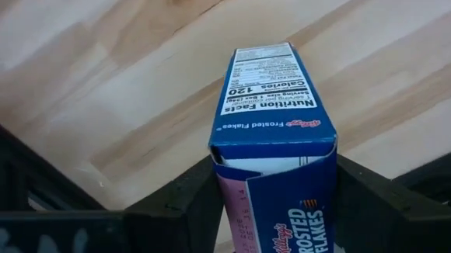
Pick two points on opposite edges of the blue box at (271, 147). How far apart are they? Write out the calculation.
True size ≈ 4.1 cm
Edge pixels: (209, 147), (337, 147)
Size in the image = 337 − 209 = 128 px
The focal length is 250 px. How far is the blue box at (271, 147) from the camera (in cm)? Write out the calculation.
Depth = focal length × true size ÷ size in the image = 250 × 4.1 ÷ 128 = 8.0 cm
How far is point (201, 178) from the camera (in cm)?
7.5
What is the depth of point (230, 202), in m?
0.090
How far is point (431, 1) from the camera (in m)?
0.188
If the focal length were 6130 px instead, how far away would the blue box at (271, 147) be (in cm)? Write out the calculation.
Depth = focal length × true size ÷ size in the image = 6130 × 4.1 ÷ 128 = 196.4 cm
